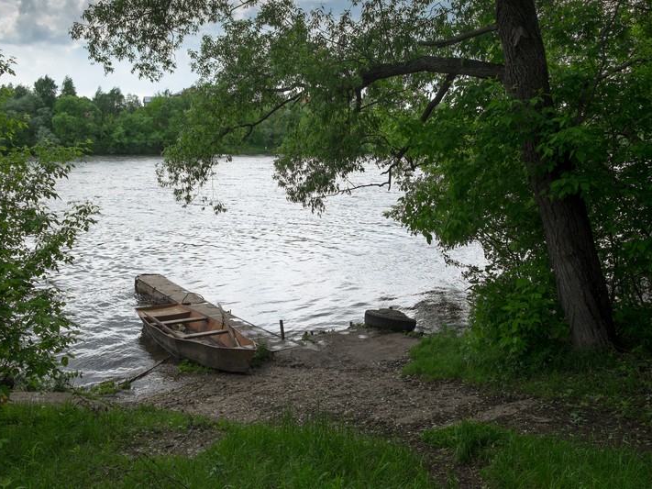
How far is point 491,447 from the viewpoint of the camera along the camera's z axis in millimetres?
5669

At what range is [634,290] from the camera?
8.85 m

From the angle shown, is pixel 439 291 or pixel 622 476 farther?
pixel 439 291

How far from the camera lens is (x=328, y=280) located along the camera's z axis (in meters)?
23.1

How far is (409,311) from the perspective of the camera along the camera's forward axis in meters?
18.6

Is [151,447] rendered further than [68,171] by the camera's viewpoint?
No

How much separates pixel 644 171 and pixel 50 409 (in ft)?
28.8

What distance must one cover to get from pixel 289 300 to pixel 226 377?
806 centimetres

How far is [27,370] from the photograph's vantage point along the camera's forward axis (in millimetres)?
6758

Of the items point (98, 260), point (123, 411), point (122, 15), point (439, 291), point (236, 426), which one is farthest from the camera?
point (98, 260)

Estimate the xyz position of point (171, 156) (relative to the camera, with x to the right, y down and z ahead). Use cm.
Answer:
(-326, -186, 1175)

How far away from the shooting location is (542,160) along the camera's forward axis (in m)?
7.77

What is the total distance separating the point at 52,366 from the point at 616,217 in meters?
7.97

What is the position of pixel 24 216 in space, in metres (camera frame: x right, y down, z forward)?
(-3.92, -0.36, 7.17)

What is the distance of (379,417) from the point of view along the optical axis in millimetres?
7747

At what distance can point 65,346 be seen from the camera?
23.9ft

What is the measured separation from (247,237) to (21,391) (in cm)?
2137

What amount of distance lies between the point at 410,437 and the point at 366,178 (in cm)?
4614

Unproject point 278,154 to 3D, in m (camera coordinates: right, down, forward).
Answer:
(-1.16, -2.18, 13.50)

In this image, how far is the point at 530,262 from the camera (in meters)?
9.17

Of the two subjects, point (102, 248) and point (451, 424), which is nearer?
point (451, 424)

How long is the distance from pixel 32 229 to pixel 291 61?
16.7 feet

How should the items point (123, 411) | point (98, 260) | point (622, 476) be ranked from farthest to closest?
point (98, 260) > point (123, 411) > point (622, 476)
